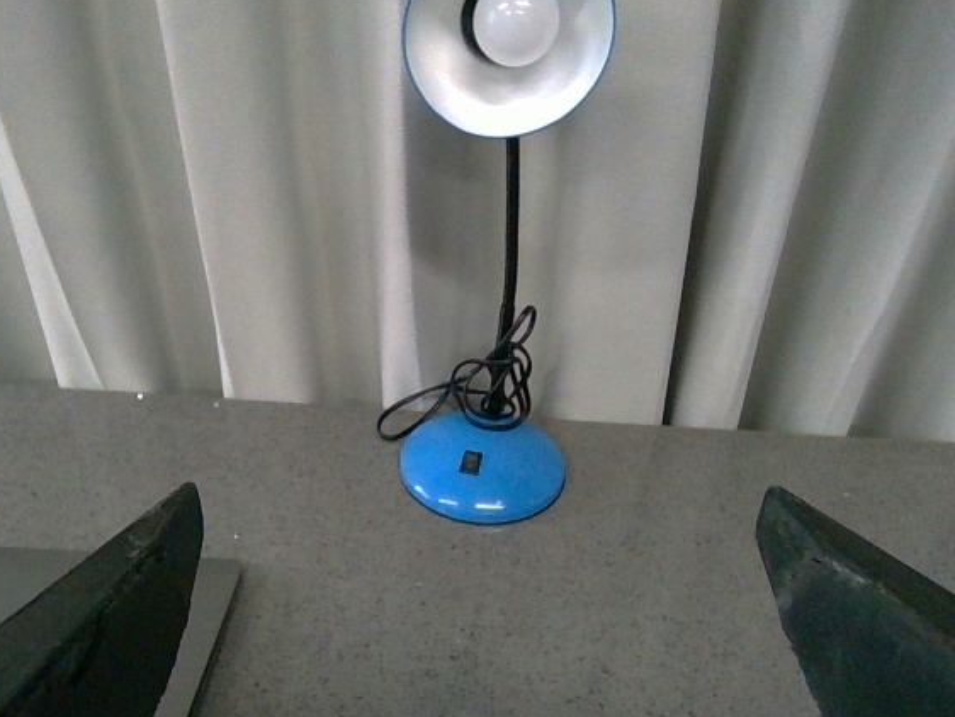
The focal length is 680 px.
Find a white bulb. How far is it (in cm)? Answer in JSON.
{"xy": [515, 19], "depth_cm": 36.9}
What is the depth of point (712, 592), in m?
0.458
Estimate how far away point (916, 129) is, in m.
0.485
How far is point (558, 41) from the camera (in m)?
0.378
